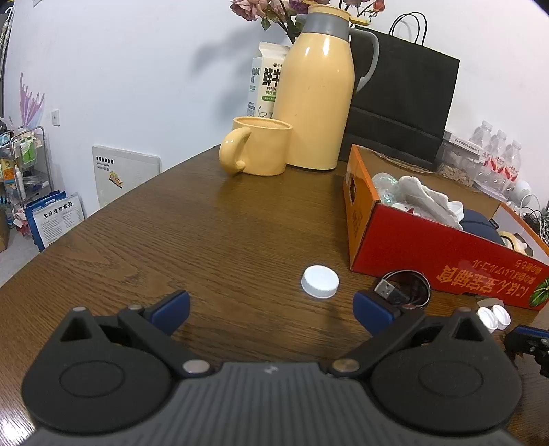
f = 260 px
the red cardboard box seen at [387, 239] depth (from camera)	0.198 meters
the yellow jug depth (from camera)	0.369 meters
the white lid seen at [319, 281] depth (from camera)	0.196 meters
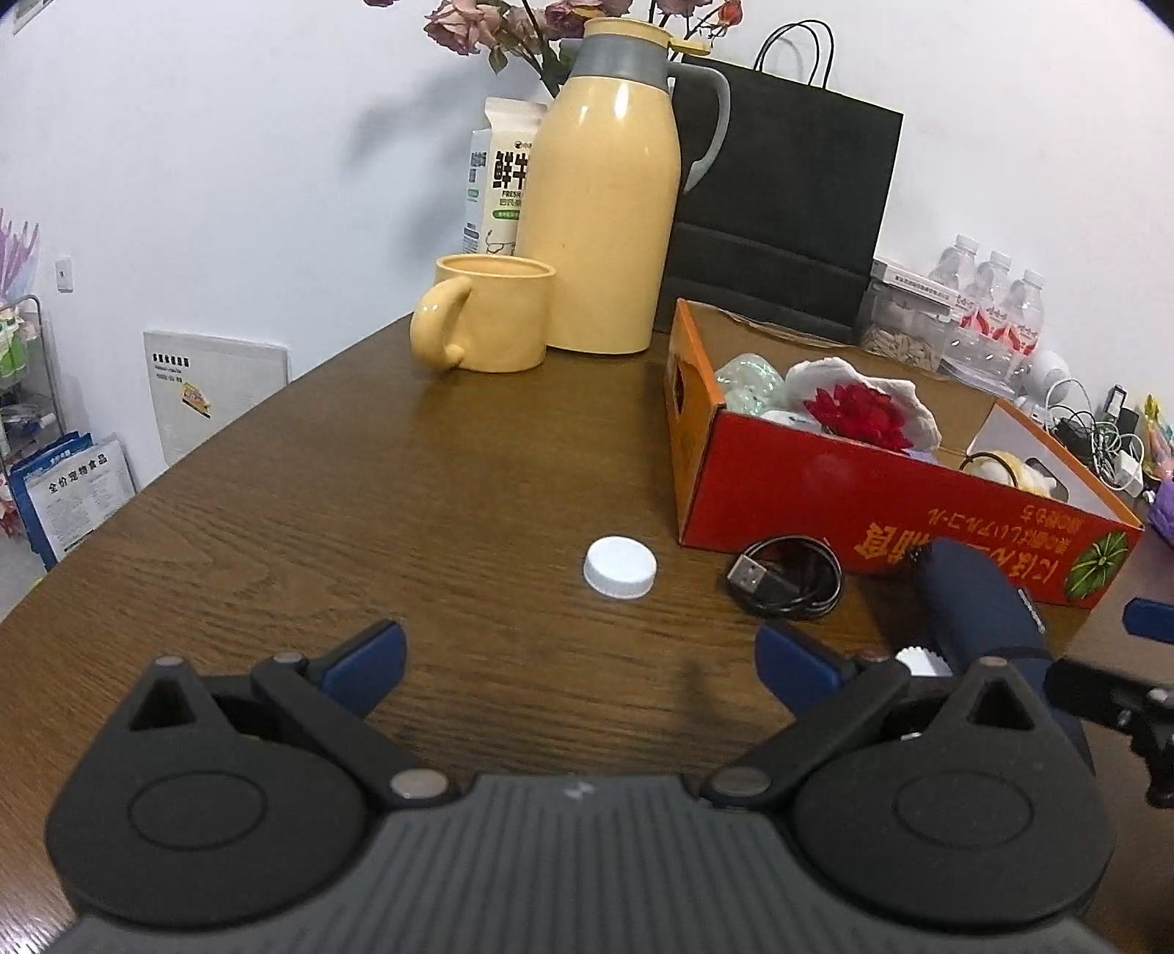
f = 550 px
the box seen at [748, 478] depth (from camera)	0.230 meters
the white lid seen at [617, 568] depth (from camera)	0.221 meters
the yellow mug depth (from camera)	0.382 meters
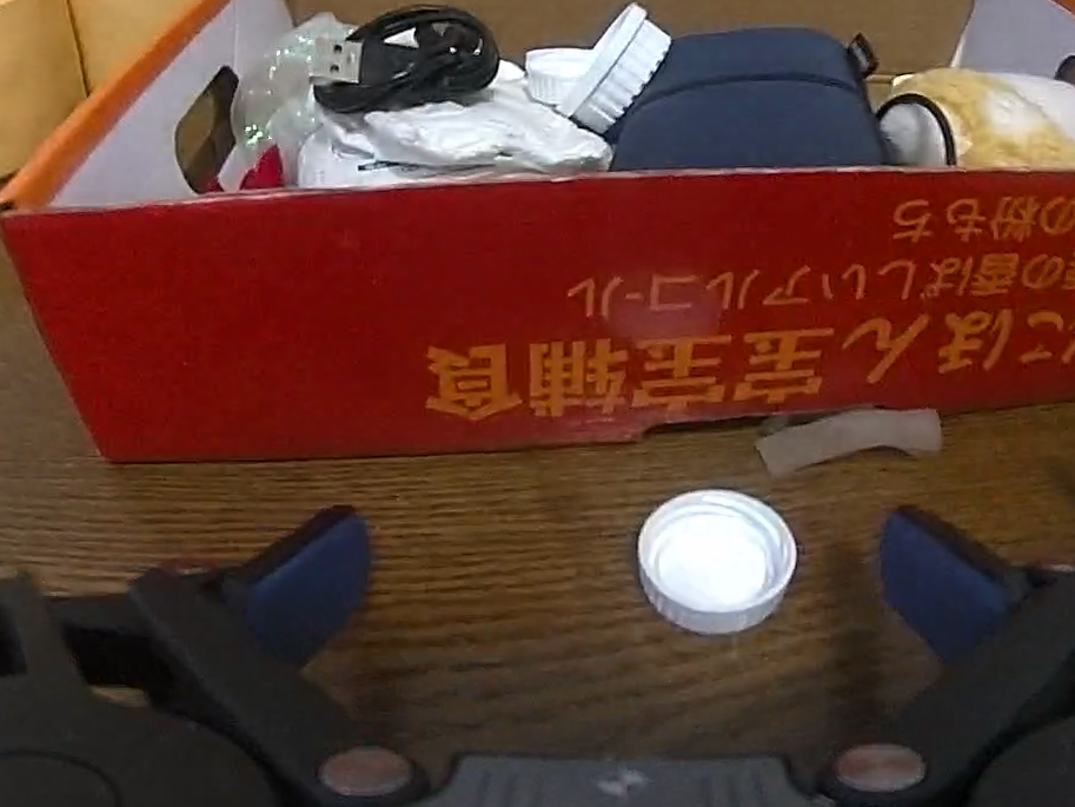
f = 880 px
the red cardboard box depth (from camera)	0.164 meters
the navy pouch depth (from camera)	0.223 meters
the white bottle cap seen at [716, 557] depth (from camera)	0.165 meters
